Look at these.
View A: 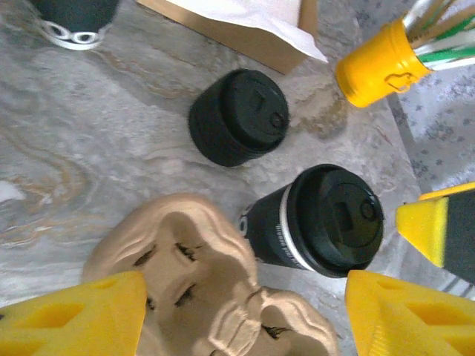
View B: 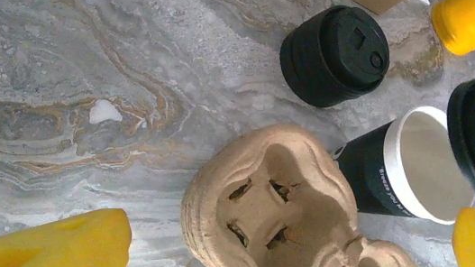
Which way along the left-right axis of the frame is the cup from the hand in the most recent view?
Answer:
Right.
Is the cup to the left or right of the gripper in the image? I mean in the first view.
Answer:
Left.
